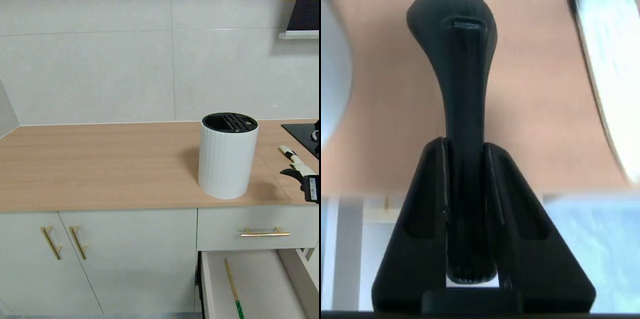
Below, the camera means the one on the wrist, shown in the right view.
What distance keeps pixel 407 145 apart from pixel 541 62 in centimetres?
14.7

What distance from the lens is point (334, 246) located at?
43.7 centimetres

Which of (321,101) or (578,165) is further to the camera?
(578,165)

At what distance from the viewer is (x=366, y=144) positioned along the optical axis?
233 mm

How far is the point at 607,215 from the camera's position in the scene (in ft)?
3.332

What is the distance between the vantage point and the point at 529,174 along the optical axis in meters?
0.249

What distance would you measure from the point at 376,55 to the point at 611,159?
8.62 inches

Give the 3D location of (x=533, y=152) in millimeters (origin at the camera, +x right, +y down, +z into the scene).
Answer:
(44, -7, 254)

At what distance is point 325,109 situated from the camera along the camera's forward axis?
188 mm

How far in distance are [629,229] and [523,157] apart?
91.6cm

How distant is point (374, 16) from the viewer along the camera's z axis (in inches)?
9.38

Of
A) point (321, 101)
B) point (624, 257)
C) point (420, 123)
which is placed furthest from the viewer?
point (624, 257)

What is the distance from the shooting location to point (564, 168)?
25.6 centimetres

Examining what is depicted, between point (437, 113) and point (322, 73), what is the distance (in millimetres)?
97

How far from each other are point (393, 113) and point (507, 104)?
0.332 feet

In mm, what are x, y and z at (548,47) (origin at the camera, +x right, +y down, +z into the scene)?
(63, -106, 282)

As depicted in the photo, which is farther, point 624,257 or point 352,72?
point 624,257

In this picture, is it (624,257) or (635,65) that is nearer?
(635,65)

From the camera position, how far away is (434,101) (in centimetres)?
24.6

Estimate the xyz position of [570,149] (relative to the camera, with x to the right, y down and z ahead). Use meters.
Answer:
(0.076, -0.009, 0.259)

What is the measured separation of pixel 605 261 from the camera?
987mm

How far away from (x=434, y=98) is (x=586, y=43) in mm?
149

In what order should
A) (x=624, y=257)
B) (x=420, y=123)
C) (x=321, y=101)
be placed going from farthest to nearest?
(x=624, y=257) > (x=420, y=123) > (x=321, y=101)
